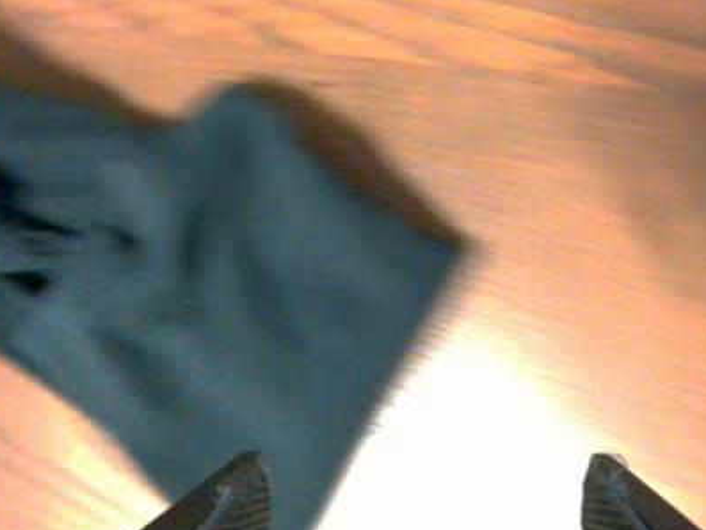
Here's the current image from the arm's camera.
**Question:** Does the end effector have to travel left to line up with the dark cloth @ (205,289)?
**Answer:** yes

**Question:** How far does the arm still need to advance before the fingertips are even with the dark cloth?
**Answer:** 20.0 centimetres or so.

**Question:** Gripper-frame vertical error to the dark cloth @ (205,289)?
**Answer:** Shift 5.4 centimetres down.

